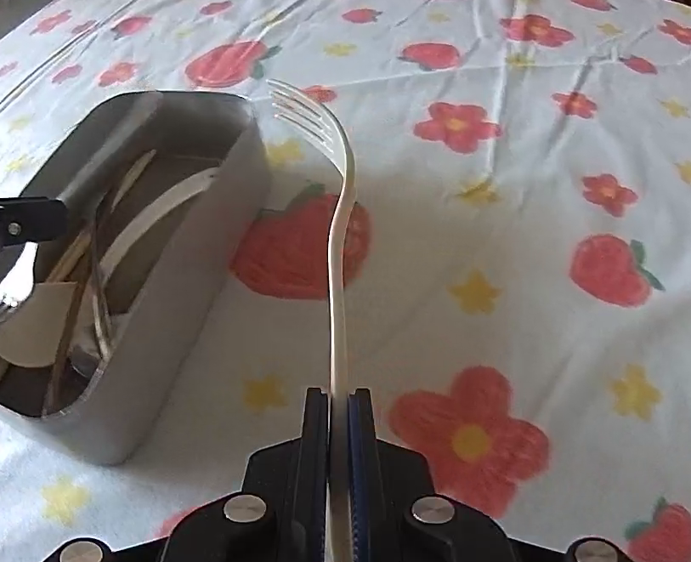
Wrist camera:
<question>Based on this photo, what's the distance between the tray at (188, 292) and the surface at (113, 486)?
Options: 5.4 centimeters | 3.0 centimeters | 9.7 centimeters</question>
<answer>9.7 centimeters</answer>
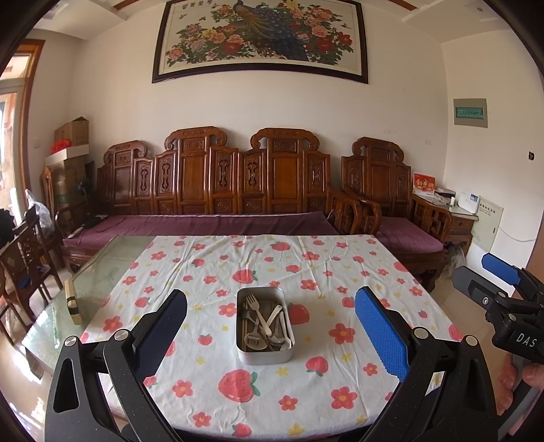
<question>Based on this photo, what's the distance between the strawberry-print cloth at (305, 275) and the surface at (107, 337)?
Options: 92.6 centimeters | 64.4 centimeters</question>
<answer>64.4 centimeters</answer>
